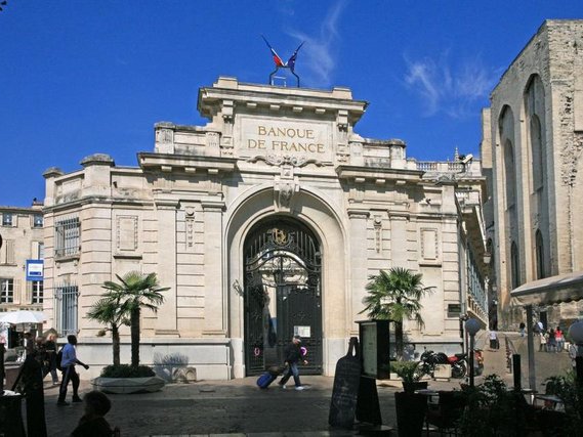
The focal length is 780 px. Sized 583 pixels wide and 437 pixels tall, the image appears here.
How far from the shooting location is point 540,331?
37.0 metres

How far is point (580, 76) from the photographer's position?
48823mm

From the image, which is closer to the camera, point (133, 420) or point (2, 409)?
point (2, 409)

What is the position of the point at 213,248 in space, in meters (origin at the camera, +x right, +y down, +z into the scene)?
(-2.34, 0.89, 23.43)

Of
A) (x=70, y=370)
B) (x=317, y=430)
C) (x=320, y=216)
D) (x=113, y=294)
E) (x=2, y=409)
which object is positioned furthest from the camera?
(x=320, y=216)

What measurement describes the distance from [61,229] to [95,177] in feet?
7.28

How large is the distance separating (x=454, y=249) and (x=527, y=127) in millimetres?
32191

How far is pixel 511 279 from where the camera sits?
193ft

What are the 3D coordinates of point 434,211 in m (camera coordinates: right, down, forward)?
(4.76, -0.24, 25.81)

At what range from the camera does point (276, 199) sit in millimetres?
24456

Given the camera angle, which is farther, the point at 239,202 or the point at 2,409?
the point at 239,202

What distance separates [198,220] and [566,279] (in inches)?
539

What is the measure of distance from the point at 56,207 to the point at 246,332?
6.99 meters

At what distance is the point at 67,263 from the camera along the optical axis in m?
23.6

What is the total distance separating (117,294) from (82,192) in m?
4.09

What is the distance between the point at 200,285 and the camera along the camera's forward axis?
23.2 m

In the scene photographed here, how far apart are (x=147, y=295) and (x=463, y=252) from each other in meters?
15.1

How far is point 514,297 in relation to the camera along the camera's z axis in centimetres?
1360

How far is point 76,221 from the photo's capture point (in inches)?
920

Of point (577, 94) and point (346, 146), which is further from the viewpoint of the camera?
point (577, 94)

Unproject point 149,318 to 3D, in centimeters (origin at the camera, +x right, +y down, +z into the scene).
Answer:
(-415, 292, 2268)

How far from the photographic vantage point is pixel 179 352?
22.6 m

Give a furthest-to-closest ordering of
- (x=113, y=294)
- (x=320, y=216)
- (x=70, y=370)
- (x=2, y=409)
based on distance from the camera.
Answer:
(x=320, y=216)
(x=113, y=294)
(x=70, y=370)
(x=2, y=409)
